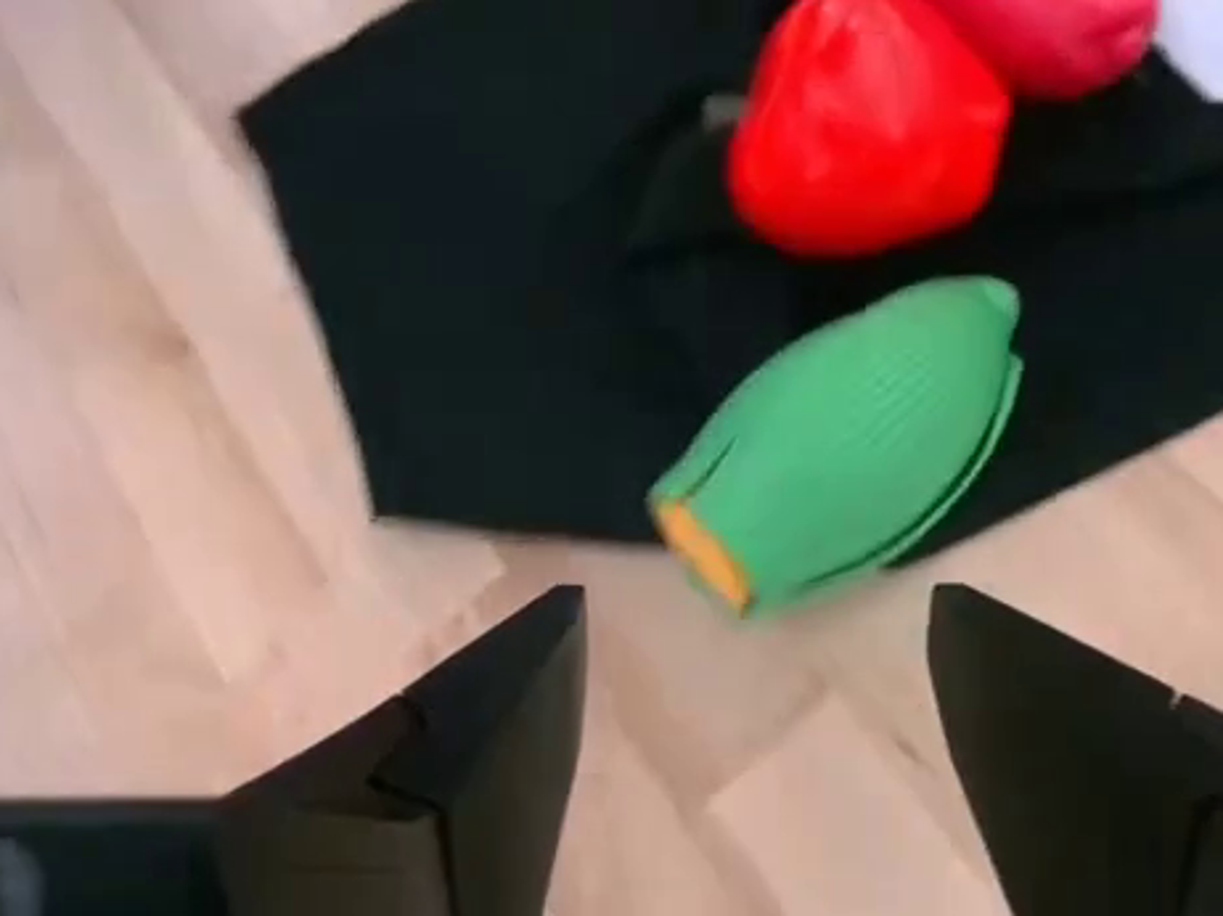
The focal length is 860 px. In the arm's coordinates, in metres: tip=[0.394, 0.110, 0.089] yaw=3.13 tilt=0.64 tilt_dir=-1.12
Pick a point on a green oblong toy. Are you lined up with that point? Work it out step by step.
Green oblong toy: pixel (840, 451)
Going straight down, the gripper lands at: (867, 636)
Gap right in the picture ≈ 0.003 m
Gap up in the picture ≈ 0.034 m
Picture right, in the arm's axes = (cos(yaw), sin(yaw)) = (cos(3.13), sin(3.13)) = (-1.000, 0.012)
Picture up, in the arm's axes = (-sin(yaw), cos(yaw)) = (-0.012, -1.000)
Move = gap right × picture right + gap up × picture up = 0.003 × (-1.000, 0.012) + 0.034 × (-0.012, -1.000) = (-0.003, -0.034) m
Target = tip + move = (0.394, 0.110) + (-0.003, -0.034) = (0.391, 0.076) m
Length of the move = √((-0.003)² + (-0.034)²) = 0.034 m
Lined up (within 0.02 m)? 0.034 ≥ 0.02, so no
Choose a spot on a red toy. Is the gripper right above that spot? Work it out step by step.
Red toy: pixel (874, 117)
Going straight down, the gripper lands at: (867, 636)
Gap right in the picture ≈ 0.012 m
Gap up in the picture ≈ 0.102 m
Picture right, in the arm's axes = (cos(yaw), sin(yaw)) = (cos(3.13), sin(3.13)) = (-1.000, 0.012)
Picture up, in the arm's axes = (-sin(yaw), cos(yaw)) = (-0.012, -1.000)
Move = gap right × picture right + gap up × picture up = 0.012 × (-1.000, 0.012) + 0.102 × (-0.012, -1.000) = (-0.013, -0.102) m
Target = tip + move = (0.394, 0.110) + (-0.013, -0.102) = (0.381, 0.008) m
Length of the move = √((-0.013)² + (-0.102)²) = 0.103 m
Lined up (within 0.02 m)? 0.103 ≥ 0.02, so no
